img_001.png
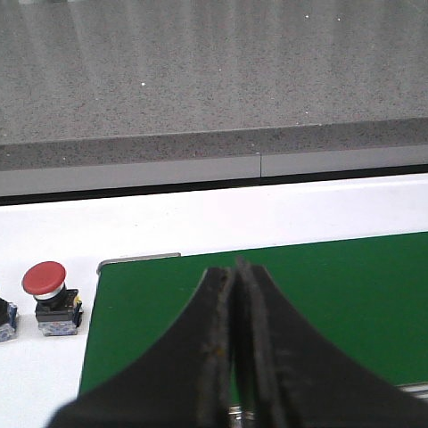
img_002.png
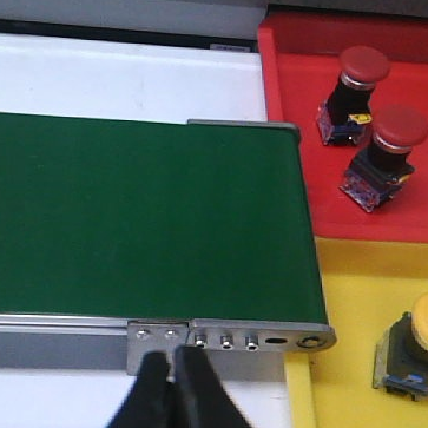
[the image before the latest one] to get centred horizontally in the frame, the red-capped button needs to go right.
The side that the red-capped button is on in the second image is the right.
